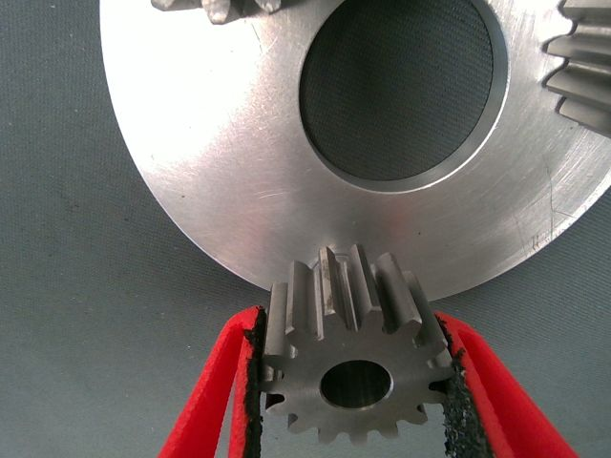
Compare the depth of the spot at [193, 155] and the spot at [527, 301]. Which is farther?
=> spot at [527, 301]
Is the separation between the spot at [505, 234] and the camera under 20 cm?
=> Yes
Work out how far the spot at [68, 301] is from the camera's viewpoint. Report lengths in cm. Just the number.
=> 12.5
